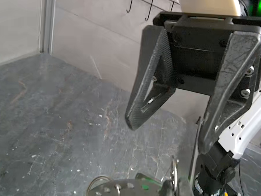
Looking through the camera, the spot at (67, 124) is about 24.6 inches away.
Looking through the camera, the spot at (106, 137) is about 24.2 inches away.
Looking through the camera, the spot at (2, 174) is about 19.2 inches away.
Looking through the camera, the spot at (255, 115) is about 15.7 inches away.
Looking through the camera, the spot at (159, 15) is about 6.8 inches away.
